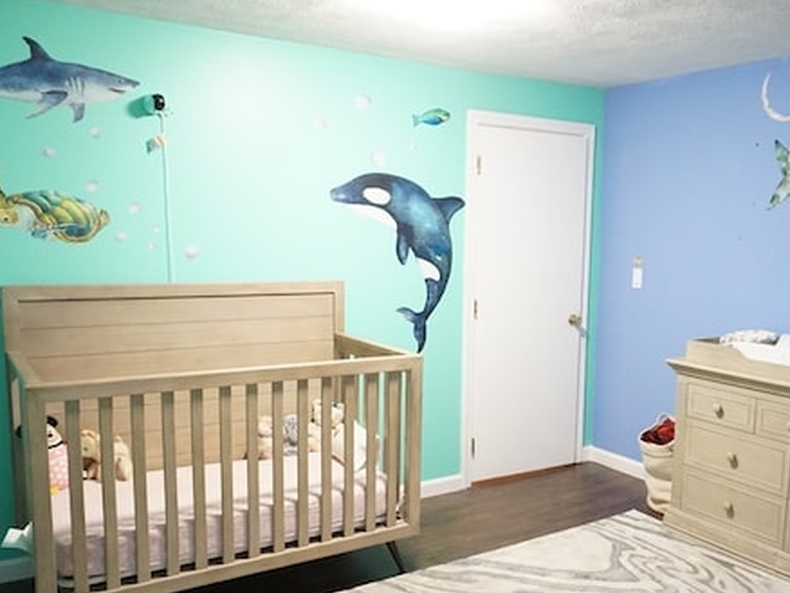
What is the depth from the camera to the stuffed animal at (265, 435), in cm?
317.6
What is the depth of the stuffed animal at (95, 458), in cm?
281.8
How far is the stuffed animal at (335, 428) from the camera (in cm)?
318.1
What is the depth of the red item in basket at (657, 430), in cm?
390.8
